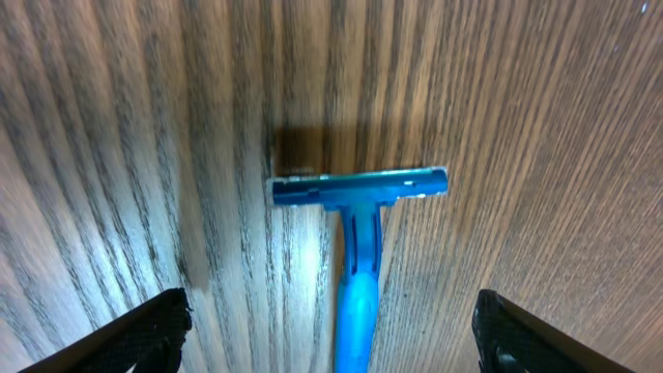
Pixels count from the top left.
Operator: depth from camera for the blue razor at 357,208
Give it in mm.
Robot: 78
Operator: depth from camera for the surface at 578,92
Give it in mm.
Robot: 83
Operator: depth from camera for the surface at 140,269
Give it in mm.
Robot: 95
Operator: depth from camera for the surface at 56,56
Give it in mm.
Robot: 64
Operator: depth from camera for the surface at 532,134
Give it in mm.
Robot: 87
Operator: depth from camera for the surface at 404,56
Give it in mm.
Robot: 72
